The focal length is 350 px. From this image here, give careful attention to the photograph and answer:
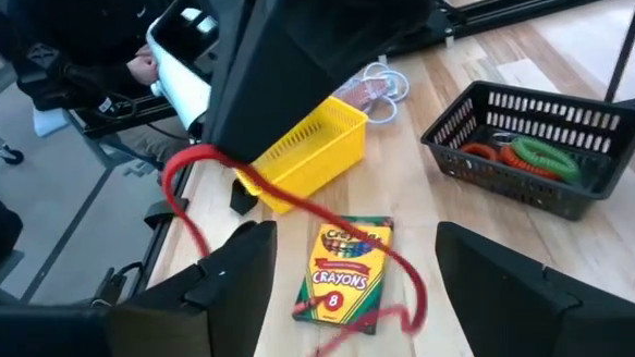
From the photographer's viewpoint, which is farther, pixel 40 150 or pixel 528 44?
pixel 40 150

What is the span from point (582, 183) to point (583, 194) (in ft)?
0.222

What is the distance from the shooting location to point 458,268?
0.090 meters

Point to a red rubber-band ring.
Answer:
[478,151]

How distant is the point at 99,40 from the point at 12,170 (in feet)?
10.381

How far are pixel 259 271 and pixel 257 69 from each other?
0.173ft

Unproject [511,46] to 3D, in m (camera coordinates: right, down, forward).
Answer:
(0.288, -0.196, 0.514)

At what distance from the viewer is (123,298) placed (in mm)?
376

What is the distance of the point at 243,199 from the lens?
430mm

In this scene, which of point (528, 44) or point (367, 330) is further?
point (528, 44)

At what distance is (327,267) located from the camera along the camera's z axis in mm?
330

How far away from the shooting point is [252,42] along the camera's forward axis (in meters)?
0.097

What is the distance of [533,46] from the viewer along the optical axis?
1.632 feet

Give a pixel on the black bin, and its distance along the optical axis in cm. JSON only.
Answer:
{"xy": [541, 140], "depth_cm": 36.6}

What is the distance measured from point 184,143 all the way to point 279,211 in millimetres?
308

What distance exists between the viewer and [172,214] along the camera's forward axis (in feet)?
1.532

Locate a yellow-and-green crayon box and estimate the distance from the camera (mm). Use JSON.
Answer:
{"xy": [345, 273], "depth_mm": 319}

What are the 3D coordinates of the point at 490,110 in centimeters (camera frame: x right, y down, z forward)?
(19.4, -7.6, 39.0)

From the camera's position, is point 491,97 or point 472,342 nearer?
point 472,342

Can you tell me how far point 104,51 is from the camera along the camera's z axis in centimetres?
67.4
